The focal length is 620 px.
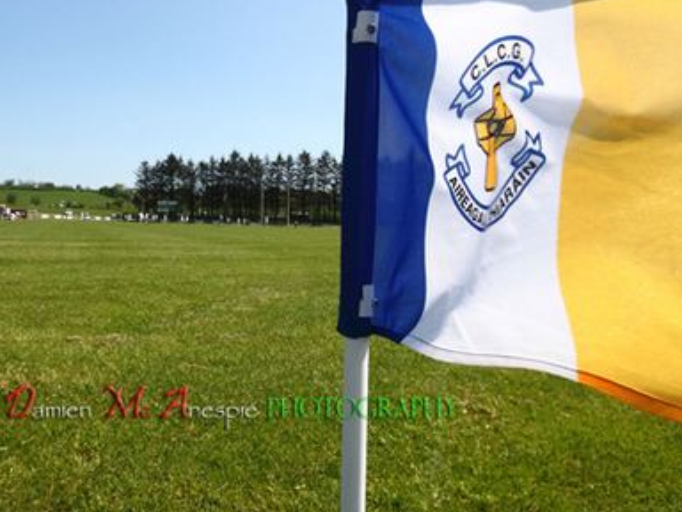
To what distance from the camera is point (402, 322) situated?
7.25ft

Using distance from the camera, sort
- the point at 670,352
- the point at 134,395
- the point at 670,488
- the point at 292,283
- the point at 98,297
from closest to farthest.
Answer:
the point at 670,352, the point at 670,488, the point at 134,395, the point at 98,297, the point at 292,283

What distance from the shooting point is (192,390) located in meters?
6.55

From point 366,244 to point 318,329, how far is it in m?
8.46

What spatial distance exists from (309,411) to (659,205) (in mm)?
5016

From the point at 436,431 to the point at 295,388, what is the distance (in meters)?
1.68

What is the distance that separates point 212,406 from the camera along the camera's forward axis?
20.1 feet

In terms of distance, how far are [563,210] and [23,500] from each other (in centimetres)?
390

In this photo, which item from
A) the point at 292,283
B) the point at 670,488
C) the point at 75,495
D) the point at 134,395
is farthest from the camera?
the point at 292,283

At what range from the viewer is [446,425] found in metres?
6.16

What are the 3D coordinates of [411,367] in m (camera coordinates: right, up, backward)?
(0.83, -1.41, -8.30)

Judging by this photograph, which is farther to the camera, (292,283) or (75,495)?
(292,283)

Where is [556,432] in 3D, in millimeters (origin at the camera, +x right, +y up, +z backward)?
(1907, -1599, -6190)

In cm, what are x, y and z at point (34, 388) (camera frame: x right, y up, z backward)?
(-329, -143, -626)

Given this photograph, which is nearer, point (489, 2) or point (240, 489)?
point (489, 2)

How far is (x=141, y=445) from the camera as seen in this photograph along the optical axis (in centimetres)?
506

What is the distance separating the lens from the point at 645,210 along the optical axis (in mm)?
1666

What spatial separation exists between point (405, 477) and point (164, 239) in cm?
3695

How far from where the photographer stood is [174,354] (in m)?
8.02

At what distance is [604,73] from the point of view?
1.71m

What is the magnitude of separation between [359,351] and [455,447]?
12.2 feet

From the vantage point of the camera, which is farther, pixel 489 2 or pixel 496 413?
pixel 496 413

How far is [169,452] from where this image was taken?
4958 millimetres
